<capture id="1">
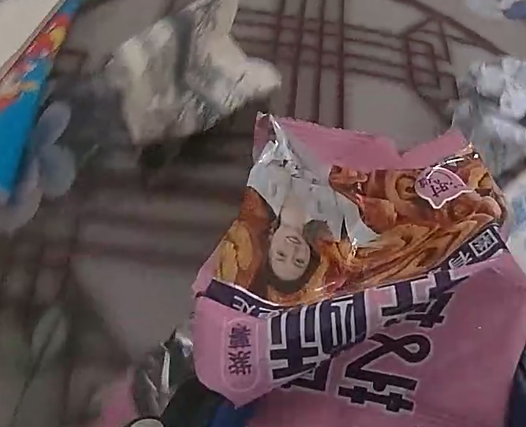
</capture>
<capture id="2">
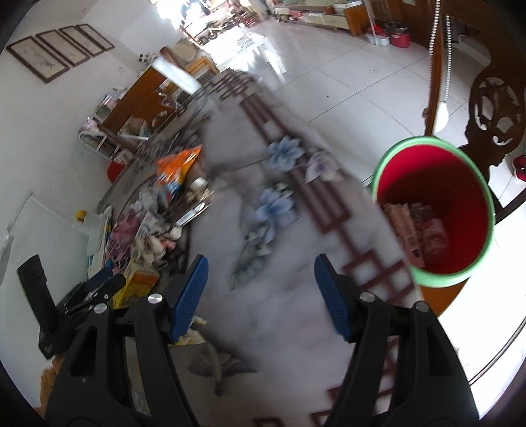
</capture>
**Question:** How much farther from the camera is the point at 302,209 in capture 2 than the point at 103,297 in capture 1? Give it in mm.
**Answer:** 42 millimetres

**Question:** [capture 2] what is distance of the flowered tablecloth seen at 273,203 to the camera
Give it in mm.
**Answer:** 274 millimetres

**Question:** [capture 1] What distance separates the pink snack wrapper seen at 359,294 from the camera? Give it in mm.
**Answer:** 93 millimetres

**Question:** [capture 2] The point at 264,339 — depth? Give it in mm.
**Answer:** 205 millimetres

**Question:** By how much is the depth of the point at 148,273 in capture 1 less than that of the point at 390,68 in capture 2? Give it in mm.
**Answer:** 890 millimetres

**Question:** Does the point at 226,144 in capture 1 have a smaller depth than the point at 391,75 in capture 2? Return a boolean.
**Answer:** true

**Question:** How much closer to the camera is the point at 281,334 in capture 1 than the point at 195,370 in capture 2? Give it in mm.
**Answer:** 132 millimetres

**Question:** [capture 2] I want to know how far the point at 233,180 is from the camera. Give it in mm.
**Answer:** 329 millimetres

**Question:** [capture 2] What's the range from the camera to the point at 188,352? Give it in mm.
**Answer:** 245 millimetres

